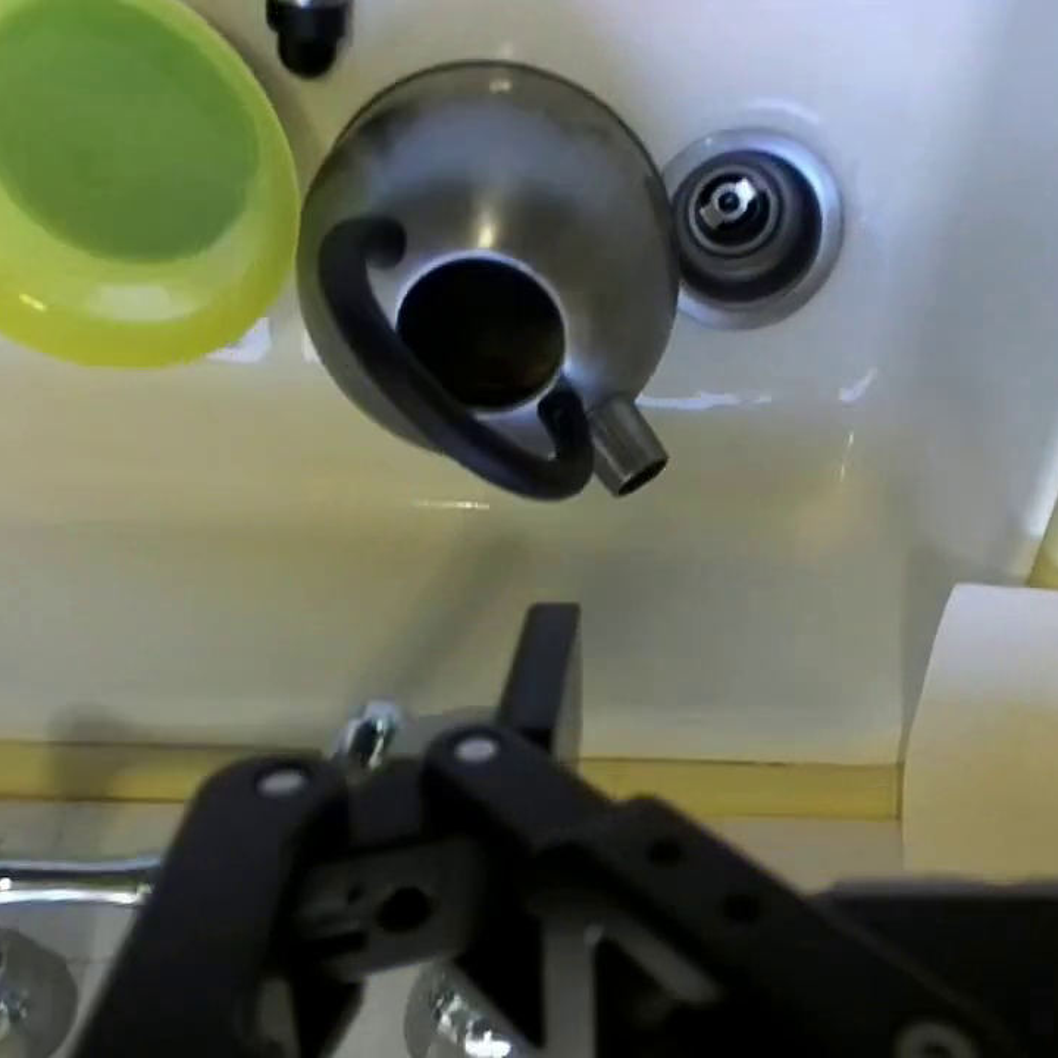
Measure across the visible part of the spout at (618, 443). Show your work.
Real span ≈ 4.3 cm
Opposite edges: (597, 407), (643, 484)
Apparent span = √((643 - 597)² + (484 - 407)²) = 90 px
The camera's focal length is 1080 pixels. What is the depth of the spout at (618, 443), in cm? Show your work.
Depth = focal length × real span / apparent span = 1080 × 4.3 / 90 = 51.6 cm
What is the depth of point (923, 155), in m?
0.569
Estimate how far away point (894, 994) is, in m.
0.073
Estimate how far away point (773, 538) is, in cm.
67.8
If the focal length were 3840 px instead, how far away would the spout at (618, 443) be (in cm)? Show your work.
Depth = focal length × real span / apparent span = 3840 × 4.3 / 90 = 183.5 cm
